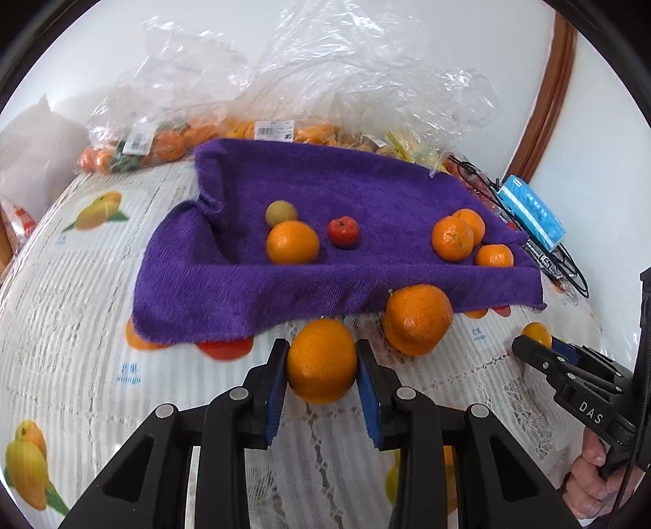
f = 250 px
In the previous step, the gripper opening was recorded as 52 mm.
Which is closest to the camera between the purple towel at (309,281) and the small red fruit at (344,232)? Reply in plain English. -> Between the purple towel at (309,281) and the small red fruit at (344,232), the lens is nearest to the purple towel.
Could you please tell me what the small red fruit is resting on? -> The purple towel
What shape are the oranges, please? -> Round
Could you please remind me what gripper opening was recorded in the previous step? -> 52 mm
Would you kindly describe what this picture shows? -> A black gripper reaches over a table with a patterned cloth, where oranges and other small fruits lie on and around a purple towel, with clear plastic bags of fruit behind.
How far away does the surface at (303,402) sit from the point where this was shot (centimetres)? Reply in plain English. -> The camera is separated from the surface at (303,402) by 11.7cm.
